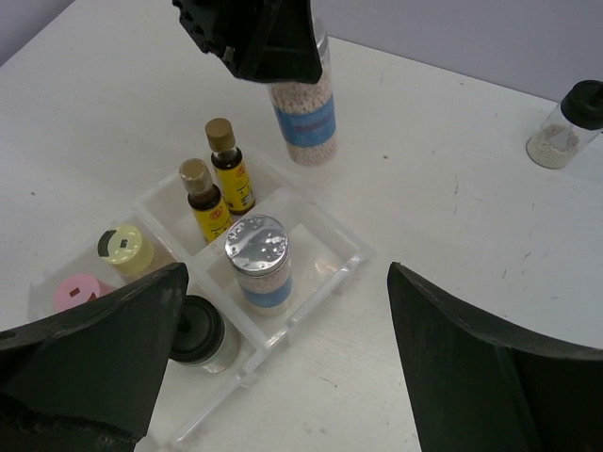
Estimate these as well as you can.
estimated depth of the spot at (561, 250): 48.2 centimeters
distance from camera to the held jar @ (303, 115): 33.0 centimeters
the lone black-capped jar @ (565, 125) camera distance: 47.8 centimeters
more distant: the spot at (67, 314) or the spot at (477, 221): the spot at (477, 221)
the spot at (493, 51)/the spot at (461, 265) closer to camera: the spot at (461, 265)
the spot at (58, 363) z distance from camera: 7.2 centimeters
